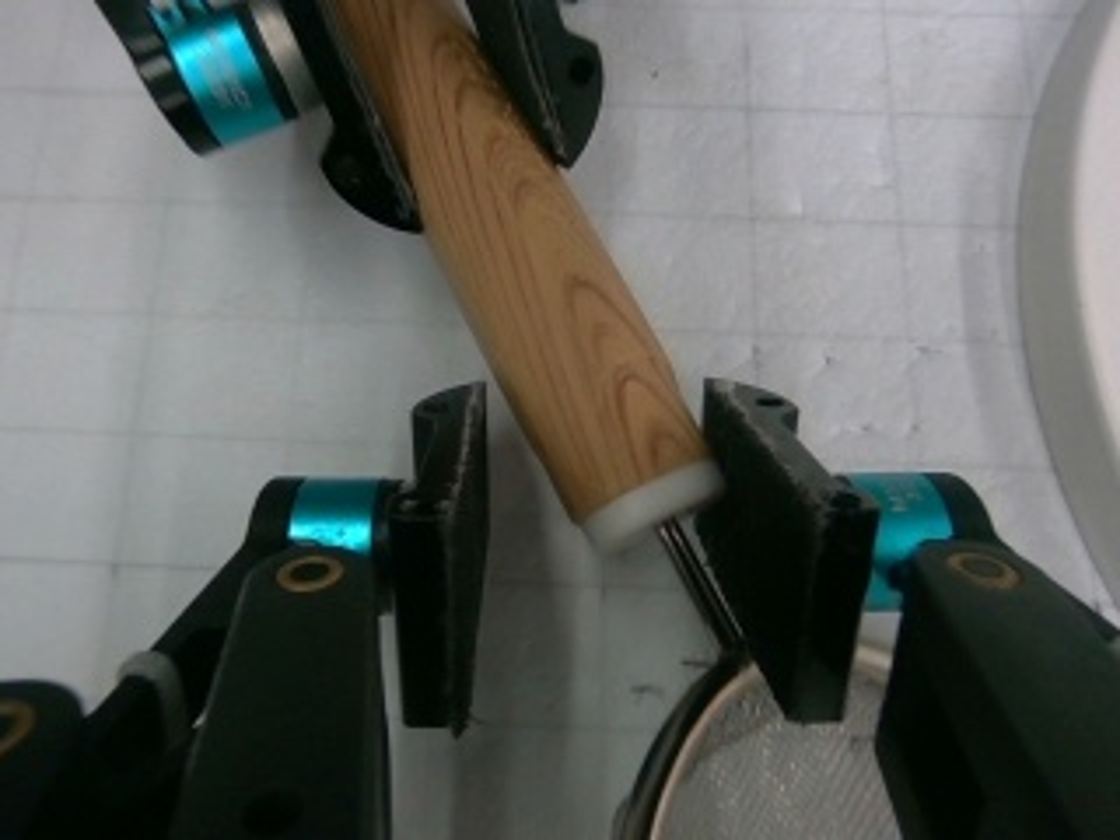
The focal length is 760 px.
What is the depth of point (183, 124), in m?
0.09
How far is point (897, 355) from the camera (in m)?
0.12
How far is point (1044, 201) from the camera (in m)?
0.12
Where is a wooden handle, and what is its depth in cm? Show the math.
Location: (565, 341)
Opposite edges: (450, 278), (579, 208)
Size in pixels = √((579 - 450)² + (278 - 208)²) = 147 px
Real size ≈ 1.9 cm
Distance from the camera = focal length · real size / size in pixels = 760 · 1.9 / 147 = 9.8 cm
